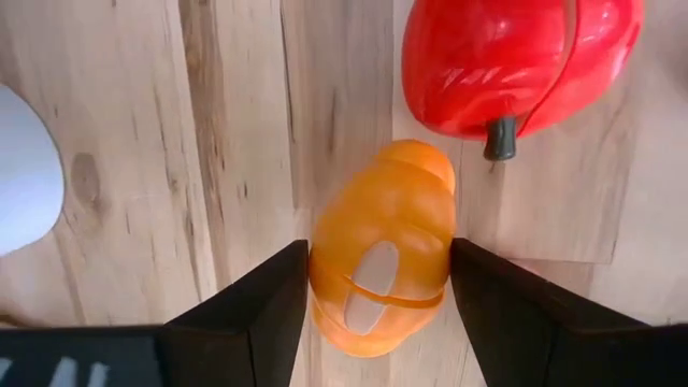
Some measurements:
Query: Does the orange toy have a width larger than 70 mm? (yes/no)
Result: no
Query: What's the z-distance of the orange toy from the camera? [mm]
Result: about 88 mm
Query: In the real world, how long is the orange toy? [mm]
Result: about 65 mm
